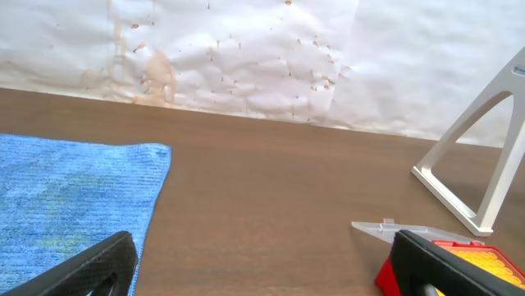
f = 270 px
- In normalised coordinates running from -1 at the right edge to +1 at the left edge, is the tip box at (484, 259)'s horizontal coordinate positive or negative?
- negative
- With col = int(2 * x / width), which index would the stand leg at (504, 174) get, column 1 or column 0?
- column 1
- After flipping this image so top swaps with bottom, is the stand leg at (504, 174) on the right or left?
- right
